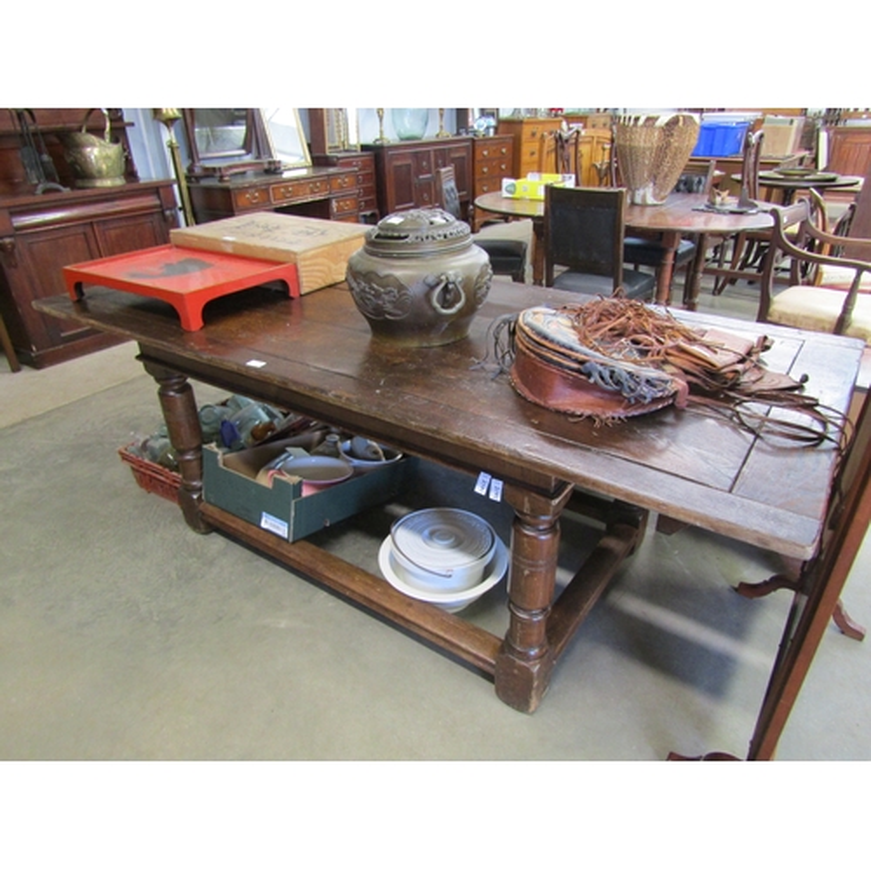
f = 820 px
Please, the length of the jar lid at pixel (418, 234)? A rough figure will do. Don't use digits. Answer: Twenty-one centimetres.
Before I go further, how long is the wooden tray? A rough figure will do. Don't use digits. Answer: Fifty-seven centimetres.
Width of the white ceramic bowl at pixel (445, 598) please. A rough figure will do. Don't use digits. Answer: Twenty-seven centimetres.
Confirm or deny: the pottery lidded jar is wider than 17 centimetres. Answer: Yes.
